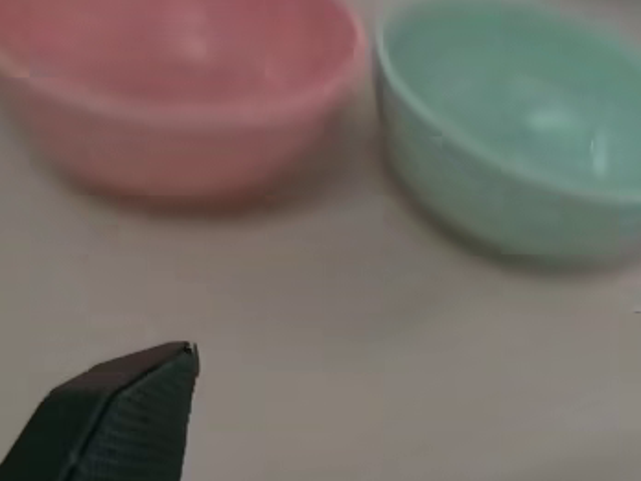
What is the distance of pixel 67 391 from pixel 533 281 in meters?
0.217

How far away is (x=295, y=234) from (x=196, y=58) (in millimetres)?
100

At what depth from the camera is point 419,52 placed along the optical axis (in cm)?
28.8

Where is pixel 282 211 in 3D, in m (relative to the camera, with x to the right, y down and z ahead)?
(-0.013, -0.010, 0.266)

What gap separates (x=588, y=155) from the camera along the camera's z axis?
0.323 meters

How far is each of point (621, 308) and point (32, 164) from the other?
21.8cm

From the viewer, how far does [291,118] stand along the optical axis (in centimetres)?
22.6

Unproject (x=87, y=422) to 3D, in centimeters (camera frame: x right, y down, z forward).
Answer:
(-2.2, 1.8, 7.1)

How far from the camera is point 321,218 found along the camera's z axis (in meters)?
0.267

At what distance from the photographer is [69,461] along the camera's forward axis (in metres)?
0.066

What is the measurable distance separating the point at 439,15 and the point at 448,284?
110 millimetres

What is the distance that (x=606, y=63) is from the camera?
1.019 ft

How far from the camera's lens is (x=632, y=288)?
0.275m

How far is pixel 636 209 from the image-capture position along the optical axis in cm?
22.5

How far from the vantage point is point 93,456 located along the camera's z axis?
6.7 centimetres

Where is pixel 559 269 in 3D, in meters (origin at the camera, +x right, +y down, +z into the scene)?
(0.092, 0.011, 0.274)
